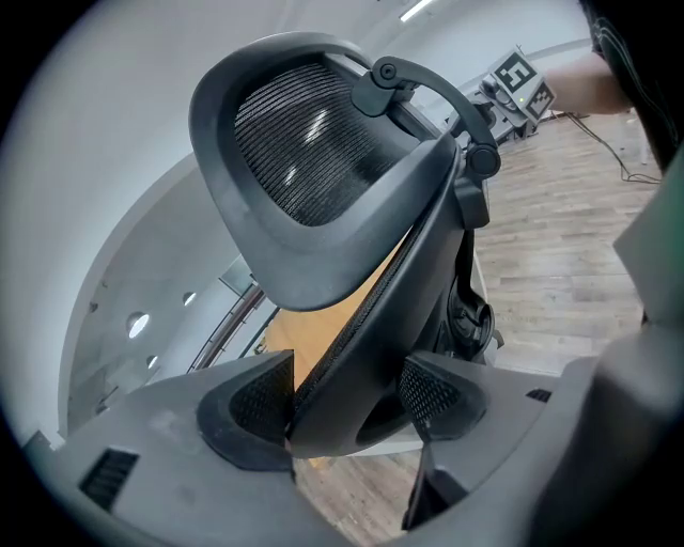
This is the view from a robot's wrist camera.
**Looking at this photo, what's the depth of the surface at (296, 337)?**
73 centimetres

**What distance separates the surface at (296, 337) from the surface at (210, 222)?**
478 centimetres

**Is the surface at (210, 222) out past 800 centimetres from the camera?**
no

